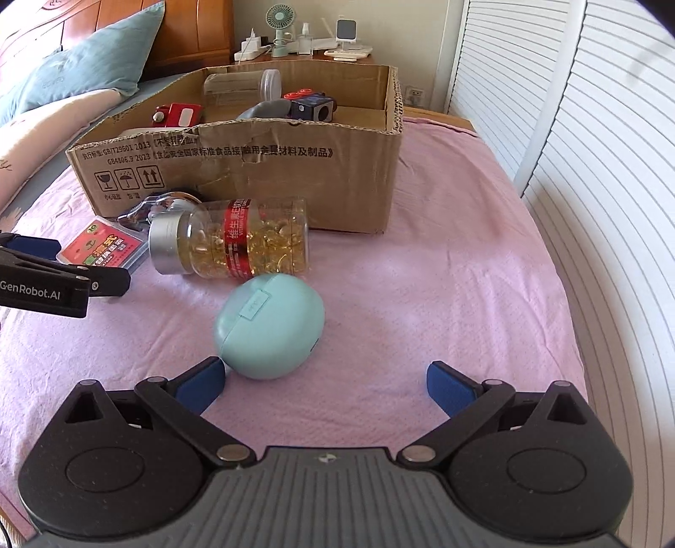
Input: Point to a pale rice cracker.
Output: Can't see any pale rice cracker
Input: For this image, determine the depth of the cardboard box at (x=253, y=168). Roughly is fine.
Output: 17cm
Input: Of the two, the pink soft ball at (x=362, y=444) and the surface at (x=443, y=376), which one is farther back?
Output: Not in the image
